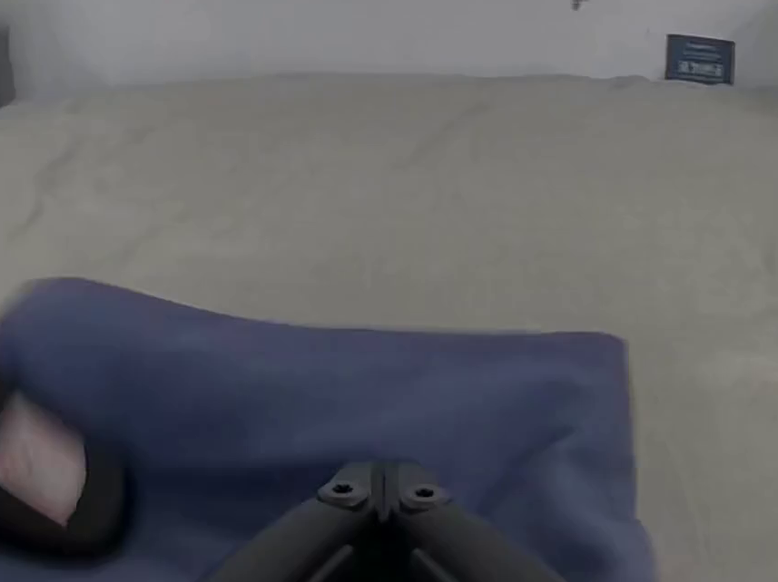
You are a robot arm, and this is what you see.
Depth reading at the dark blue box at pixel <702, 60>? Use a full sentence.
The camera sees the dark blue box at pixel <702, 60> at a depth of 0.991 m.

